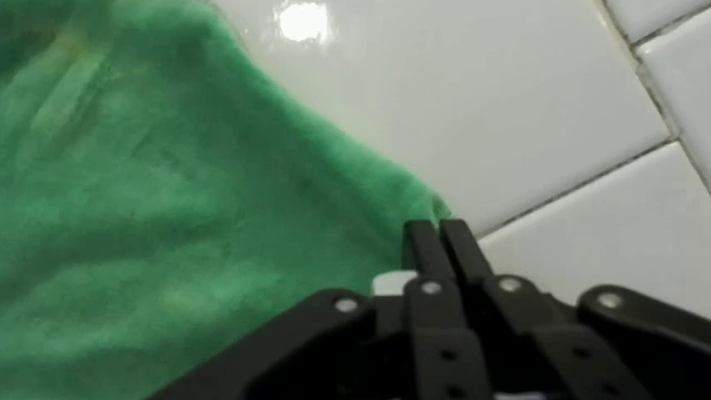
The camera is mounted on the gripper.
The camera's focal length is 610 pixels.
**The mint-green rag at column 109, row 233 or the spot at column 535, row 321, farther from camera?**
The mint-green rag at column 109, row 233 sits farther back.

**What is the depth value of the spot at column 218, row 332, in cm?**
Roughly 19 centimetres from the viewpoint.

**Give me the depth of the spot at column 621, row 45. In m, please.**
Maybe 0.19 metres.

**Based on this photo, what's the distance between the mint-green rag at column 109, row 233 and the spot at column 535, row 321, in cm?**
14 centimetres or so.

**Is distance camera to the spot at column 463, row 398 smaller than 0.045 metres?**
no

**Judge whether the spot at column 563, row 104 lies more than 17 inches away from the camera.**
no

